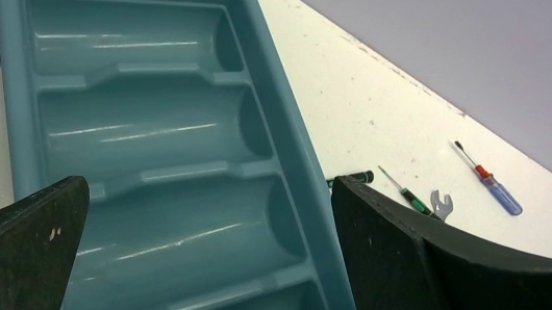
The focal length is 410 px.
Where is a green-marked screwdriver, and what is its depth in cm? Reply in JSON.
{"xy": [407, 196], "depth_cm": 59.6}
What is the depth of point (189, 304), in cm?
34.0
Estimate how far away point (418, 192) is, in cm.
61.4
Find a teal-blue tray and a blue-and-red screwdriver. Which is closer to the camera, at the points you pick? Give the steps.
Teal-blue tray: pixel (146, 86), depth ≈ 44.1 cm
Blue-and-red screwdriver: pixel (500, 194), depth ≈ 67.8 cm
Compare the depths: 44.1 < 67.8
Closer to the camera: teal-blue tray
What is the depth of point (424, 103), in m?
0.717
